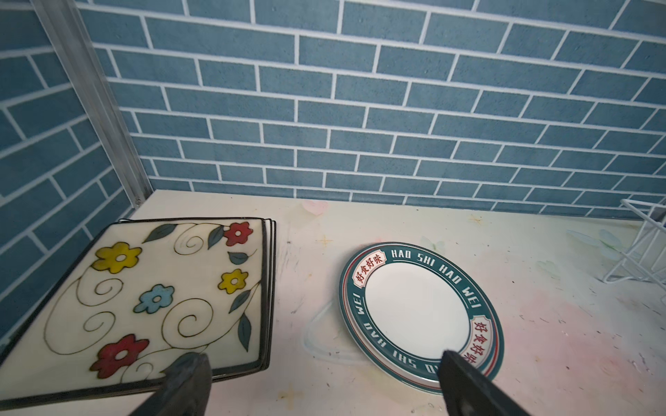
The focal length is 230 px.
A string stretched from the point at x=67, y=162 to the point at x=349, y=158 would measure 17.7 inches.
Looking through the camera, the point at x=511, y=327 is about 12.3 inches away.
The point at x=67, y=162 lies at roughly 13.8 inches from the camera.
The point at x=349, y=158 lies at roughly 18.3 inches from the camera.
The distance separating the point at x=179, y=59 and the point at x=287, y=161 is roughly 8.6 inches.
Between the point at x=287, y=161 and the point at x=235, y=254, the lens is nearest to the point at x=235, y=254.
